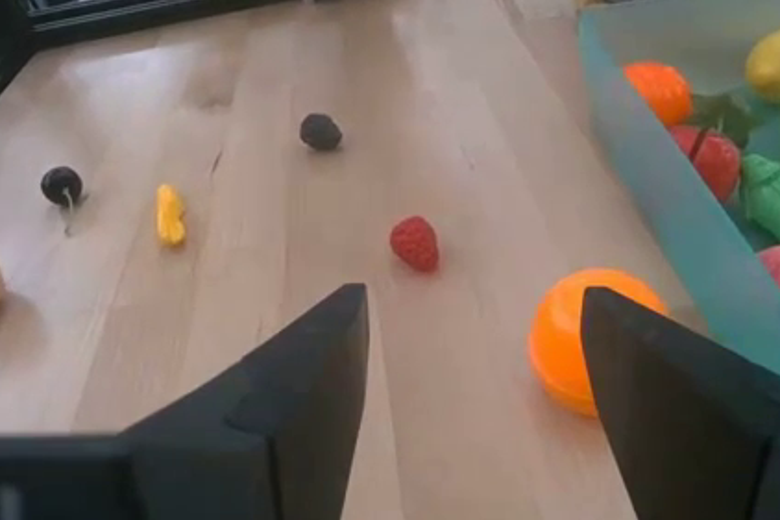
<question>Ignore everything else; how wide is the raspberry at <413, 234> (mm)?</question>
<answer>Roughly 24 millimetres.</answer>
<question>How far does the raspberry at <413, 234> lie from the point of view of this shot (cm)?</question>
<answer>Its depth is about 30.4 centimetres.</answer>
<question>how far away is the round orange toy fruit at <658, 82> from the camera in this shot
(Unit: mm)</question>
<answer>The depth is 339 millimetres.</answer>
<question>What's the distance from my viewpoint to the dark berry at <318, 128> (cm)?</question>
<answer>I'd say 39.0 centimetres.</answer>
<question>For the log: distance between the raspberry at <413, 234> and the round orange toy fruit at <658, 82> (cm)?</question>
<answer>Roughly 16.7 centimetres.</answer>
